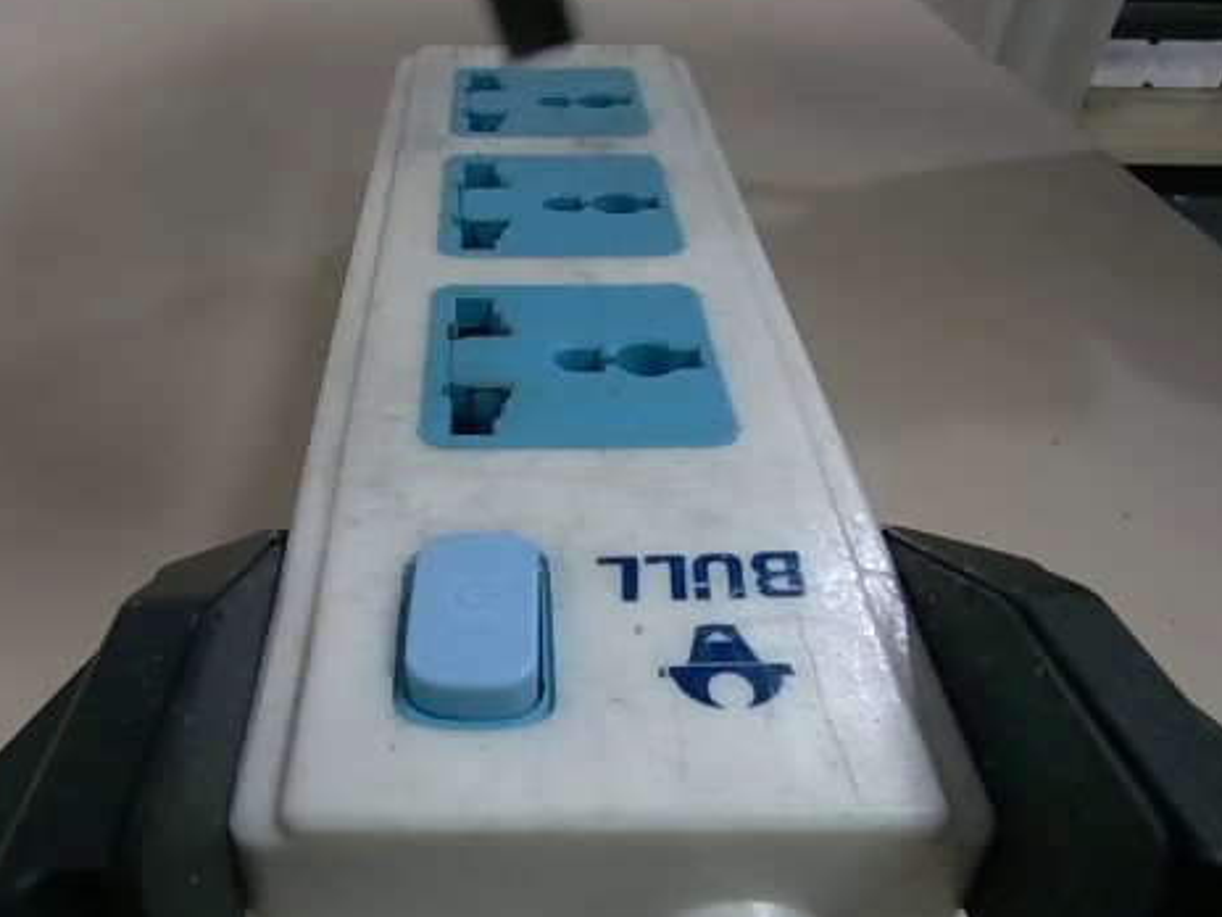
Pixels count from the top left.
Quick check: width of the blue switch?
1.1 centimetres
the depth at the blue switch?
8.2 centimetres
